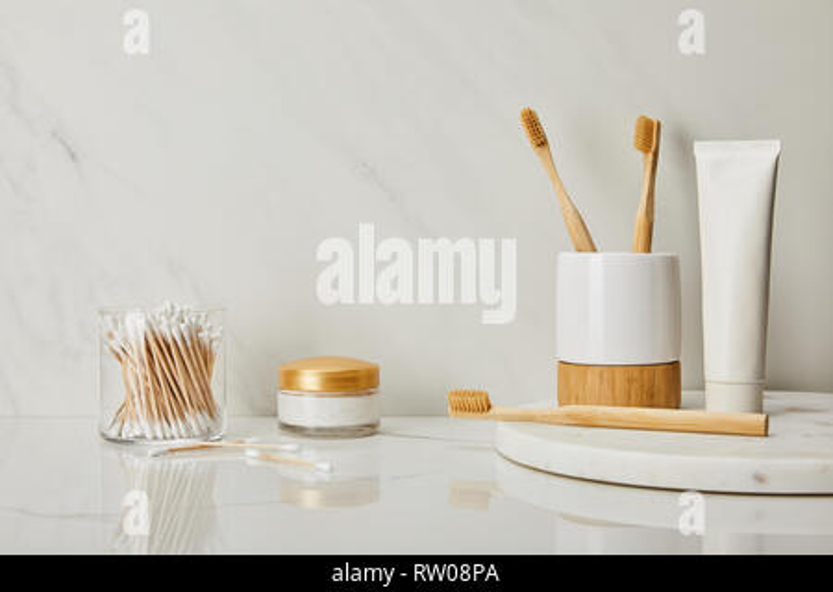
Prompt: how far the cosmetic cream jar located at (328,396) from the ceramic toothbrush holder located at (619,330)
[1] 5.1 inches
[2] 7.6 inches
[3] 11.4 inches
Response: [2] 7.6 inches

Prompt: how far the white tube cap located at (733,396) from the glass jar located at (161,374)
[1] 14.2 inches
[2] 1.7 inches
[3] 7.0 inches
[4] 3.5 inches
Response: [1] 14.2 inches

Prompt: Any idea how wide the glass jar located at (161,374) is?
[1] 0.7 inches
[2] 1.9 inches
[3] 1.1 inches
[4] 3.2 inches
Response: [4] 3.2 inches

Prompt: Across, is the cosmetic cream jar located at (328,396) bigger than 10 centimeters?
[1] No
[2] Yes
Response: [1] No

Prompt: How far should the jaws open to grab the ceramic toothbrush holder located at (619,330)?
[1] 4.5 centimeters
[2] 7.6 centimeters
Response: [2] 7.6 centimeters

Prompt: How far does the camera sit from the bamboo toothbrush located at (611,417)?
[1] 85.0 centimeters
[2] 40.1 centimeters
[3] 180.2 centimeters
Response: [1] 85.0 centimeters

